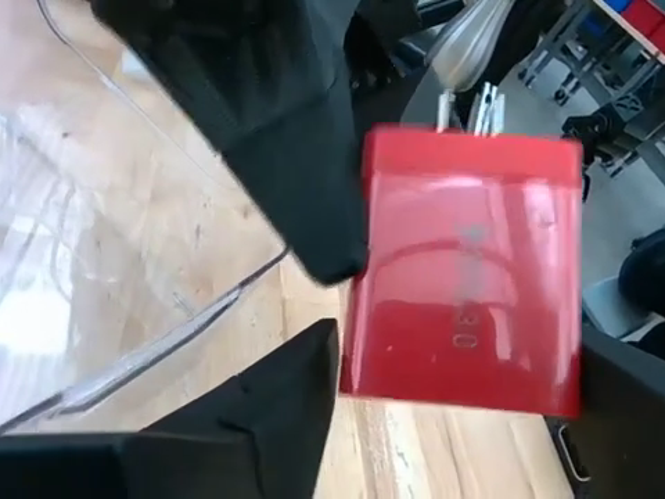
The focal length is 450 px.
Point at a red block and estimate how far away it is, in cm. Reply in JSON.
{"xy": [466, 270], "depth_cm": 9.4}
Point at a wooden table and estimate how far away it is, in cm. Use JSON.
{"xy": [421, 465], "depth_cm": 29.5}
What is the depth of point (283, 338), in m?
0.301
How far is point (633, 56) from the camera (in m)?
3.311
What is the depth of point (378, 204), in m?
0.095
